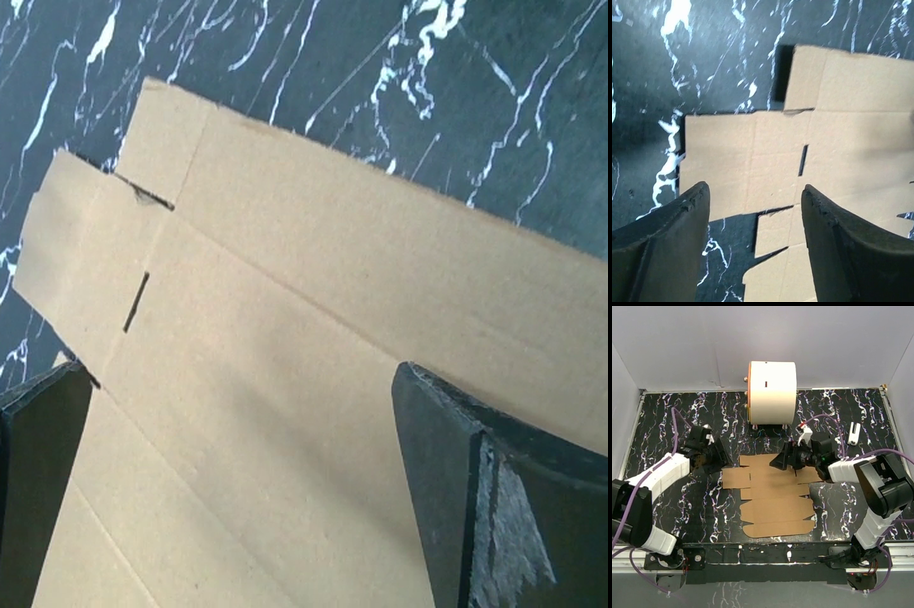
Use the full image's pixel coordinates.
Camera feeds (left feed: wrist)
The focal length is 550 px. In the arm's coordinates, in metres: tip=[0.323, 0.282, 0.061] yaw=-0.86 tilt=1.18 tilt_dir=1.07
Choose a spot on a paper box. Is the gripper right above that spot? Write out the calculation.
Paper box: at (336, 292)
Spot straight below the gripper: (327, 379)
Gap right in the picture ≈ 0.005 m
Gap up in the picture ≈ 0.029 m
Picture right, in the arm's axes = (cos(yaw), sin(yaw)) = (cos(-0.86), sin(-0.86)) = (0.652, -0.758)
Picture up, in the arm's axes = (-sin(yaw), cos(yaw)) = (0.758, 0.652)
Move = gap right × picture right + gap up × picture up = 0.005 × (0.652, -0.758) + 0.029 × (0.758, 0.652) = (0.025, 0.015) m
Target = tip + move = (0.323, 0.282) + (0.025, 0.015) = (0.348, 0.297) m
Distance to move = √(0.025² + 0.015²) = 0.029 m
Lined up (within 0.02 m)? 0.029 ≥ 0.02, so no
